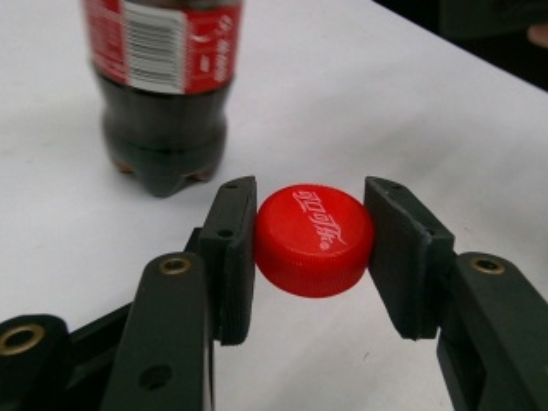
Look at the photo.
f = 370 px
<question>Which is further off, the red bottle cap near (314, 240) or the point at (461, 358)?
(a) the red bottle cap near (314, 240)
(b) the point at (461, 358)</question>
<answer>(a) the red bottle cap near (314, 240)</answer>
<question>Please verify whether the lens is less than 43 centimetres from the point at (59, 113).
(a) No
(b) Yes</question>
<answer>(b) Yes</answer>
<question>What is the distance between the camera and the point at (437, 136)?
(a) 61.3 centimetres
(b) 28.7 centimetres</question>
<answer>(b) 28.7 centimetres</answer>
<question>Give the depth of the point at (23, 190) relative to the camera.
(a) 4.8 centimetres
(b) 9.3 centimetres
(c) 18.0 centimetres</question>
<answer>(c) 18.0 centimetres</answer>
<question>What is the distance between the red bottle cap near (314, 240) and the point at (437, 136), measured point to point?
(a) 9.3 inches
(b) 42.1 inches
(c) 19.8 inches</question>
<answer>(a) 9.3 inches</answer>
